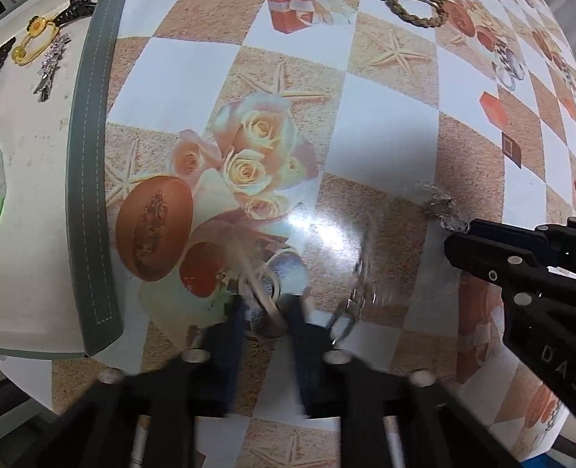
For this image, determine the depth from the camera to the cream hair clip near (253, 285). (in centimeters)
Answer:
12.7 cm
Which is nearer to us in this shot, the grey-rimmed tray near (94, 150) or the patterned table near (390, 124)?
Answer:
the grey-rimmed tray
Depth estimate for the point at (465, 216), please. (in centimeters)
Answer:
14.2 cm
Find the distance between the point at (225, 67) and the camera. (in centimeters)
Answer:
13.3 cm
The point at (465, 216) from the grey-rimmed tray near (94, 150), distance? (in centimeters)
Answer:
21.0 cm
